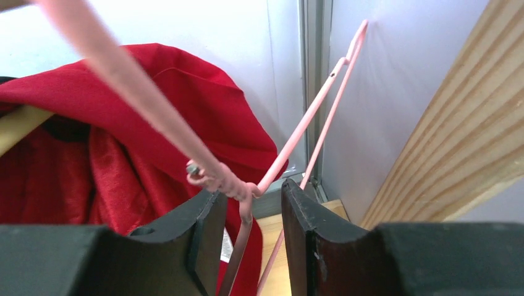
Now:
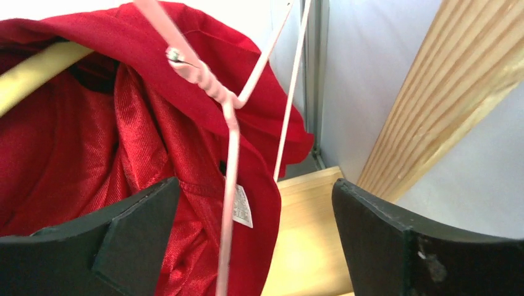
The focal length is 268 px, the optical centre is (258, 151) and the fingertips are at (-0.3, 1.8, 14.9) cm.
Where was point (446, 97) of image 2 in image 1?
[451, 172]
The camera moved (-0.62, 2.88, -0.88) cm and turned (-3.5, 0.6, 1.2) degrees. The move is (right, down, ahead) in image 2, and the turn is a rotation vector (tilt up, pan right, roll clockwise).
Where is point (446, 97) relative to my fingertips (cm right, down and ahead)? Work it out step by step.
Same point in image 1: (451, 172)
Lens distortion: small
Without the rotation = (451, 172) rotated by (3.5, -0.6, -1.2) degrees = (447, 152)
Shift in y = 152 - 97 = 55 px
Pixels from centre = 152 - 151 = 1 px
Depth = (focal length · move down - pixels from centre · move ahead) / shift = (268 · 2.88 - 1 · (-0.88)) / 55 = (771.84 - (-0.88)) / 55 = 772.72 / 55 = 14.0 cm
Right of the camera = (x - centre x) · depth / focal length = (446 - 258) · 14.0 / 268 = 9.8 cm
Down from the camera = (y - centre y) · depth / focal length = (97 - 151) · 14.0 / 268 = -2.8 cm
From the fingertips = (right, down, depth) - fingertips = (9.8, -2.8, 14.0) - (-0.3, 1.8, 14.9) = (10.1, -4.6, -0.9) cm
Between the fingers? no
